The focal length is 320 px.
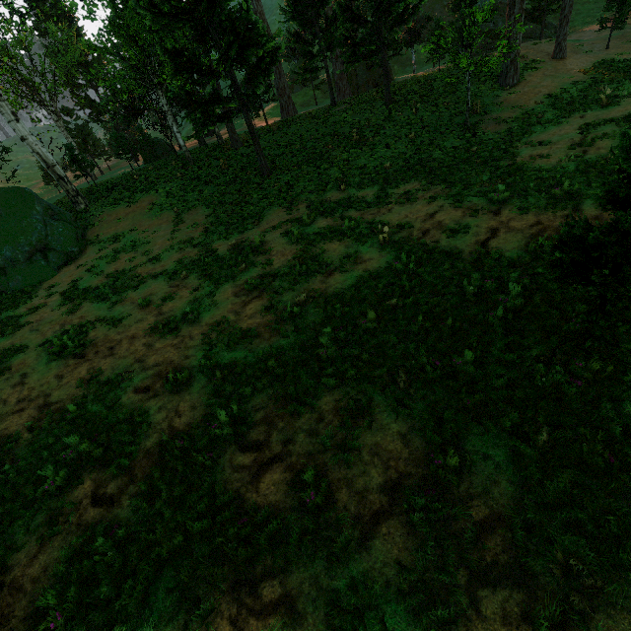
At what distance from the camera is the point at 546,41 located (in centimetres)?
2538

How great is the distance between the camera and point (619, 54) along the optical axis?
69.7ft

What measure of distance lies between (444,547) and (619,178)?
5.23 m

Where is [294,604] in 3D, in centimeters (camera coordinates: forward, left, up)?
(407, 27, -374)

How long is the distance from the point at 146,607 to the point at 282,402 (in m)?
3.67

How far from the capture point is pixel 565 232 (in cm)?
475

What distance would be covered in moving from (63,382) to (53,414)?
4.71ft

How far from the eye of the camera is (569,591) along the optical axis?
3.50m

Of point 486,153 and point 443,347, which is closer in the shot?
point 443,347

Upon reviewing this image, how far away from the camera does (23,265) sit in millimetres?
19031

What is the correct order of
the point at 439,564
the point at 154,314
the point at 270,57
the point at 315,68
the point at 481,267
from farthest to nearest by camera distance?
the point at 315,68 → the point at 270,57 → the point at 154,314 → the point at 481,267 → the point at 439,564

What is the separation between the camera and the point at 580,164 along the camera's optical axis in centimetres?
1155

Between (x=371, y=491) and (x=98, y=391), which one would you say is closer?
(x=371, y=491)

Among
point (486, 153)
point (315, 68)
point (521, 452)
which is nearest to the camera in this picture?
point (521, 452)

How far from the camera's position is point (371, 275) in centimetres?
985

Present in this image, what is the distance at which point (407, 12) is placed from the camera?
66.6 ft

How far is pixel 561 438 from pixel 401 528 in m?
2.77

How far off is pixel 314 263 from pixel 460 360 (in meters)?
6.51

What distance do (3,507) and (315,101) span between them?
46850mm

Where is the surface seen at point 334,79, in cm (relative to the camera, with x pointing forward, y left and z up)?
(3681, -224, 2755)

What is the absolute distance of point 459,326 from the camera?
278 inches

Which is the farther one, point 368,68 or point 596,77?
point 368,68

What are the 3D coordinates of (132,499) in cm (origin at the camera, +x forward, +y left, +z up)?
(583, 338, -340)
